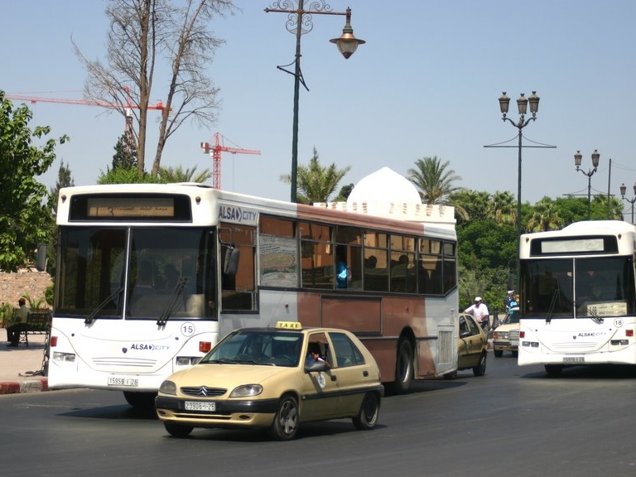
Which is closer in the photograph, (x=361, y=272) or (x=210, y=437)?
(x=210, y=437)

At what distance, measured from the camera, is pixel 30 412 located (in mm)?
16761

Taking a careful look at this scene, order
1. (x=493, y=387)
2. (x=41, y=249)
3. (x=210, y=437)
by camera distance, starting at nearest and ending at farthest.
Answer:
1. (x=210, y=437)
2. (x=41, y=249)
3. (x=493, y=387)

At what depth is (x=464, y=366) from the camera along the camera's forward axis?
25.9 m

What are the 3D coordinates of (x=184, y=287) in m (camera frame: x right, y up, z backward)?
(-1.74, -0.64, -15.40)

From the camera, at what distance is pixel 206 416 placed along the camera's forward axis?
12.8 meters

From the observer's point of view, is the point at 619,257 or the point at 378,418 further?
the point at 619,257

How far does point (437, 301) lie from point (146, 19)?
24666 millimetres

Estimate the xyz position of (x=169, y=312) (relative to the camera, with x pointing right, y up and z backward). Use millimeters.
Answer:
(-1935, -965, -15396)

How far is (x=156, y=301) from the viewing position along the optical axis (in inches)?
612

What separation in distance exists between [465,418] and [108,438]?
5433 mm

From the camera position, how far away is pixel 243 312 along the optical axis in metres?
16.0

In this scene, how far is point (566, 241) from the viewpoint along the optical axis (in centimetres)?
2531

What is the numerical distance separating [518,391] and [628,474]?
36.4 feet

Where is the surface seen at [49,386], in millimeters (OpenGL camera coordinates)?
(-3621, -1992, -15940)

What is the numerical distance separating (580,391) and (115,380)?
389 inches

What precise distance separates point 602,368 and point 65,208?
17163 millimetres

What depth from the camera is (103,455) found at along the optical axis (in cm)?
1169

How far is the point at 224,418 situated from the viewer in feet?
41.8

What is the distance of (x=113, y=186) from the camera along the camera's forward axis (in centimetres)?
1587

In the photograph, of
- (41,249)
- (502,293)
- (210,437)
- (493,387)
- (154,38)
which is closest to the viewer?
(210,437)

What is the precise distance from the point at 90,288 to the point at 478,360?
1282 cm

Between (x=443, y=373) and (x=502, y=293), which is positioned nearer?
(x=443, y=373)
